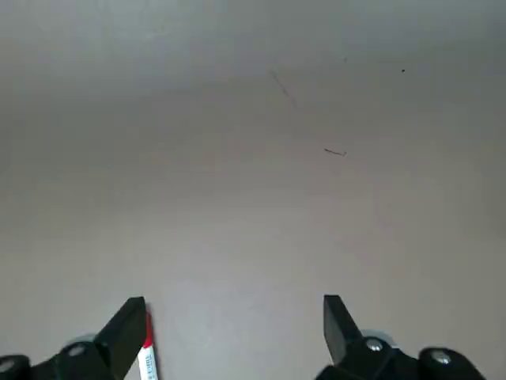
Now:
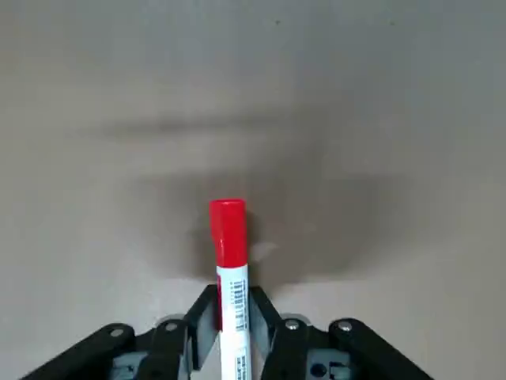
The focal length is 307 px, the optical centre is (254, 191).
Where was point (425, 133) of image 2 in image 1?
[253, 248]
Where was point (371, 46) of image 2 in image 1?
[219, 208]
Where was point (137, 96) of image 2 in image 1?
[100, 245]
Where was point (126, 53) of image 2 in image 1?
[92, 224]
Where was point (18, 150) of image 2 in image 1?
[38, 281]
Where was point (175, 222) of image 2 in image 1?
hidden
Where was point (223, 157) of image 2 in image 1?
[150, 272]
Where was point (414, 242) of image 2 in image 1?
[256, 304]
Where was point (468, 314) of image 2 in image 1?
[290, 337]
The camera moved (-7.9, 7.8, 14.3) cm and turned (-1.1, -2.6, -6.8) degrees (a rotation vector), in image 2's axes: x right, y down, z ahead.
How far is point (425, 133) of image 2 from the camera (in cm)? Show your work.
Same point in image 1: (253, 248)
Lens distortion: small
With the camera's turn undone = (253, 248) rotated by (1.1, 2.6, 6.8) degrees = (261, 242)
Shift in x = 261 − 425 = -164 px
Pixels from centre = 261 − 254 = 7 px
Depth = (focal length × move right − pixels from centre × move ahead) / shift = (307 × (-7.9) − 7 × 14.3) / (-164) = (-2425.3 − 100.1) / (-164) = -2525.4 / (-164) = 15.4 cm
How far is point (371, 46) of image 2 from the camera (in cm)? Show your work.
Same point in image 1: (219, 208)
Lens distortion: small
With the camera's turn undone = (219, 208) rotated by (1.1, 2.6, 6.8) degrees = (232, 199)
Shift in y = 199 − 46 = 153 px
Pixels from centre = 199 − 191 = 8 px
Depth = (focal length × move down − pixels from centre × move ahead) / shift = (307 × 7.8 − 8 × 14.3) / 153 = (2394.6 − 114.4) / 153 = 2280.2 / 153 = 14.9 cm
